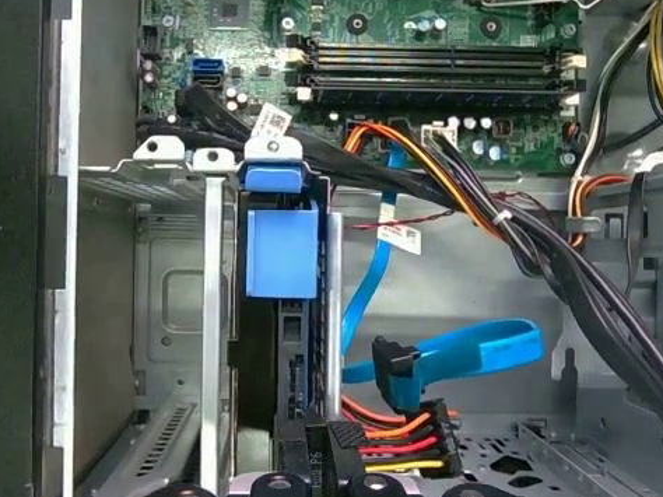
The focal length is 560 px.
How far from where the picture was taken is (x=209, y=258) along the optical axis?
16.8 centimetres

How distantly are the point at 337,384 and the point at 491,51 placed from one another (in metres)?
0.216

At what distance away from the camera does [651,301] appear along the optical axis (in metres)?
0.328

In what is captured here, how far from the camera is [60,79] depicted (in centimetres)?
15.1

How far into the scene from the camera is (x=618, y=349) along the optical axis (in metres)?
0.212

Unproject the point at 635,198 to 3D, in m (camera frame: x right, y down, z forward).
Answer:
(0.134, -0.023, 0.257)

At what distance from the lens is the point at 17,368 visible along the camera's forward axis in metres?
0.144

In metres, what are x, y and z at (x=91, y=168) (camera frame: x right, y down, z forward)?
(-0.073, -0.024, 0.162)

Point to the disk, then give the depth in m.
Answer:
(288, 353), 0.172 m

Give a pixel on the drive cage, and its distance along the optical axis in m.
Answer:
(174,171), 0.179 m

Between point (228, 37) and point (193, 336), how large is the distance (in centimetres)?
17.3

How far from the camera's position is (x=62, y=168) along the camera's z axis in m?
0.151

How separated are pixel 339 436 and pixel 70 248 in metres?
0.091

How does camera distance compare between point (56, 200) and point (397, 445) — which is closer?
point (56, 200)

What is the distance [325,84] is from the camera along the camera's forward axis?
0.948 ft

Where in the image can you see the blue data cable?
(467, 345)

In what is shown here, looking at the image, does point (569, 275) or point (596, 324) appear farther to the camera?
point (569, 275)

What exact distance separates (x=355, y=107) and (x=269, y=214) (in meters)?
0.157

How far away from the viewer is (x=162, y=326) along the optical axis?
31.9 centimetres
